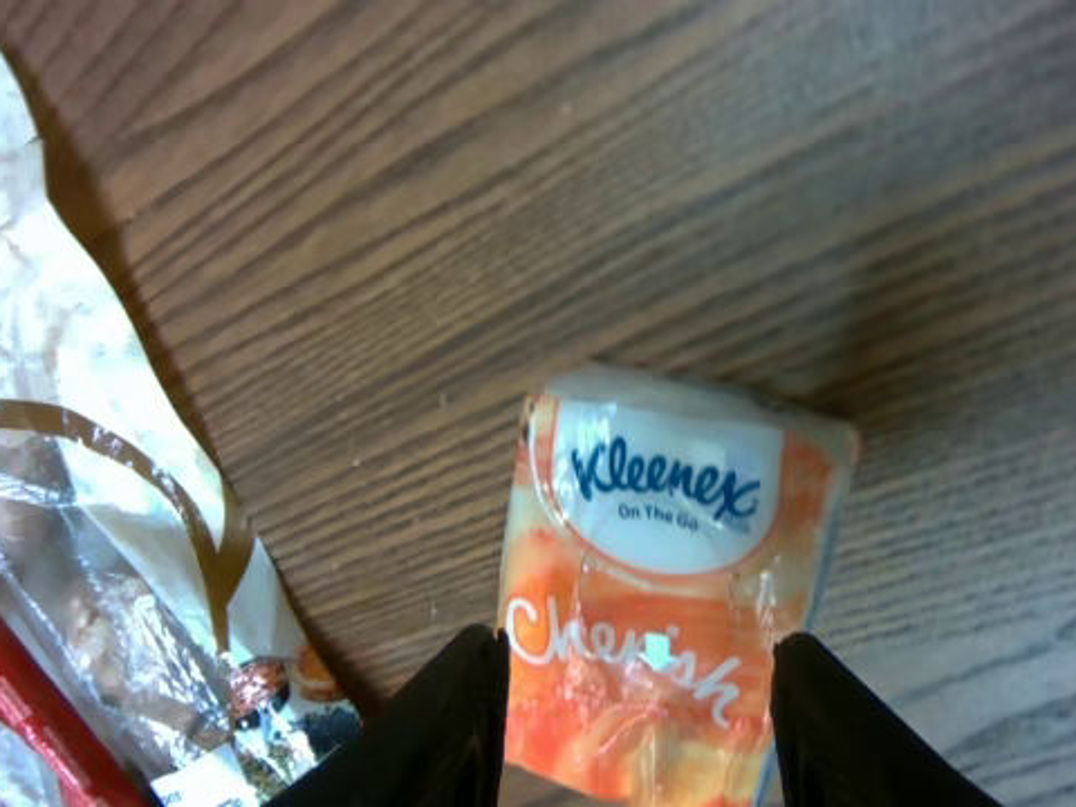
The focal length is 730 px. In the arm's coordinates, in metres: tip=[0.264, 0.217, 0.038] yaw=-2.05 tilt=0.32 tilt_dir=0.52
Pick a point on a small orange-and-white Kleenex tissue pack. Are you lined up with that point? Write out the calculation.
Small orange-and-white Kleenex tissue pack: at (680, 480)
Where the gripper would land: (678, 597)
Error right in the picture ~ 0.000 m
Error up in the picture ~ 0.019 m
Picture right, in the arm's axes = (cos(yaw), sin(yaw)) = (cos(-2.05), sin(-2.05)) = (-0.461, -0.887)
Picture up, in the arm's axes = (-sin(yaw), cos(yaw)) = (0.887, -0.461)
Move = error right * picture right + error up * picture up = 0.000 * (-0.461, -0.887) + 0.019 * (0.887, -0.461) = (0.017, -0.009) m
New position = tip + move = (0.264, 0.217) + (0.017, -0.009) = (0.281, 0.208) m
Length of the move = sqrt(0.017**2 + (-0.009)**2) = 0.019 m
Lined up (within 0.02 m)? 0.019 < 0.02, so yes
